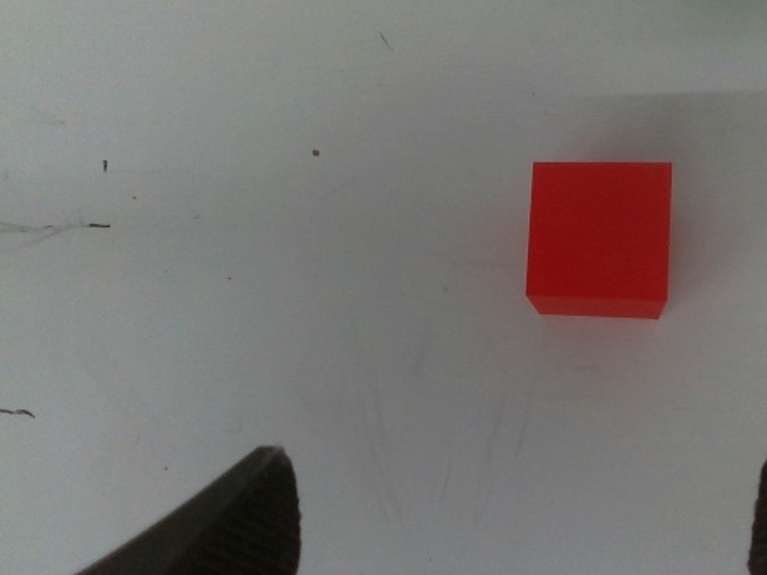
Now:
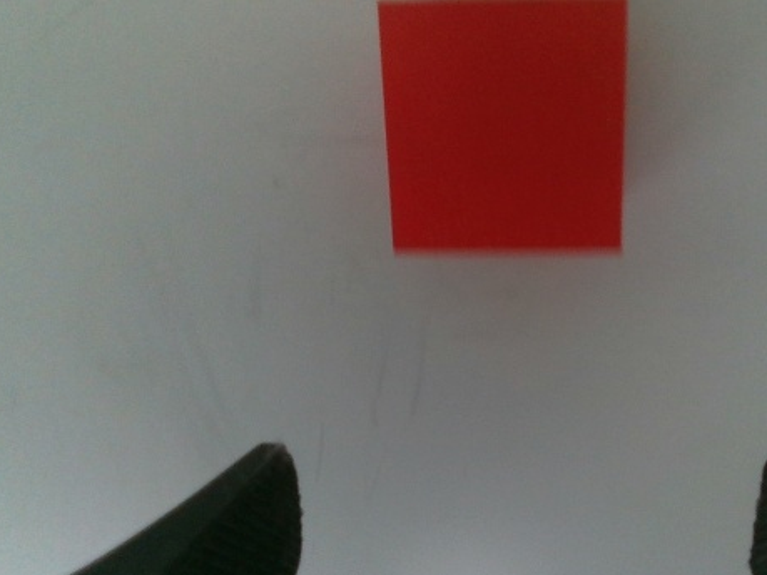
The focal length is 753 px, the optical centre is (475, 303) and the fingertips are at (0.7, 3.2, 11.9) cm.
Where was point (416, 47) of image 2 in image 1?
[552, 187]
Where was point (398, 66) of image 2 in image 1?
[540, 195]
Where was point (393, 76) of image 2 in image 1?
[536, 200]
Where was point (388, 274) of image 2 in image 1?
[511, 351]
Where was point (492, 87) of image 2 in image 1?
[591, 207]
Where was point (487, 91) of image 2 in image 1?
[588, 209]
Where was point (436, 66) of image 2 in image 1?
[562, 196]
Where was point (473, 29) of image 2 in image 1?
[584, 178]
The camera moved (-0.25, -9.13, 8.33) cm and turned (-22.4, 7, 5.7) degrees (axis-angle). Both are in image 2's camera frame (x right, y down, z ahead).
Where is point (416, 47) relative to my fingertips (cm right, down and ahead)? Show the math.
In image 1: (552, 187)
Lens distortion: small
Corrected for the turn = (552, 187) rotated by (22.4, -7, -5.7) degrees = (433, -155)
Parallax in y = -155 - 47 = -202 px
Pixels from centre = -155 - 303 = -458 px
Depth = (focal length * move down - pixels from centre * move ahead) / parallax = (753 * (-9.13) - (-458) * 8.33) / (-202) = (-6874.89 - (-3815.14)) / (-202) = -3059.75 / (-202) = 15.1 cm
Right of the camera = (x - centre x) * depth / focal length = (416 - 475) * 15.1 / 753 = -1.2 cm
Down from the camera = (y - centre y) * depth / focal length = (47 - 303) * 15.1 / 753 = -5.1 cm
From the fingertips = (right, down, depth) - fingertips = (-1.2, -5.1, 15.1) - (0.7, 3.2, 11.9) = (-1.9, -8.3, 3.2) cm
Would closing now pinch that exact spot? no
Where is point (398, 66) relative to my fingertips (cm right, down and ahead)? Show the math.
In image 1: (540, 195)
Lens distortion: small
Corrected for the turn = (540, 195) rotated by (22.4, -7, -5.7) degrees = (421, -143)
Parallax in y = -143 - 66 = -209 px
Pixels from centre = -143 - 303 = -446 px
Depth = (focal length * move down - pixels from centre * move ahead) / parallax = (753 * (-9.13) - (-446) * 8.33) / (-209) = (-6874.89 - (-3715.18)) / (-209) = -3159.71 / (-209) = 15.1 cm
Right of the camera = (x - centre x) * depth / focal length = (398 - 475) * 15.1 / 753 = -1.5 cm
Down from the camera = (y - centre y) * depth / focal length = (66 - 303) * 15.1 / 753 = -4.8 cm
From the fingertips = (right, down, depth) - fingertips = (-1.5, -4.8, 15.1) - (0.7, 3.2, 11.9) = (-2.2, -8.0, 3.2) cm
Would closing now pinch that exact spot? no
